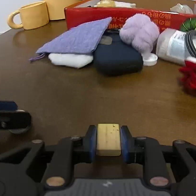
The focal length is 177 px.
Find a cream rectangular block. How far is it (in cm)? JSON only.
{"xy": [108, 139], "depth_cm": 12.3}
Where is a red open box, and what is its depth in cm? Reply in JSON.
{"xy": [99, 12], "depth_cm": 35.0}
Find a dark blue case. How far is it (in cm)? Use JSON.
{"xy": [118, 59], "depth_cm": 24.8}
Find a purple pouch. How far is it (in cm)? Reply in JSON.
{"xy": [79, 39], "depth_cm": 29.9}
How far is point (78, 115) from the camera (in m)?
0.20
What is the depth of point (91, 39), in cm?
28.7
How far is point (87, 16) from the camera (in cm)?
36.3
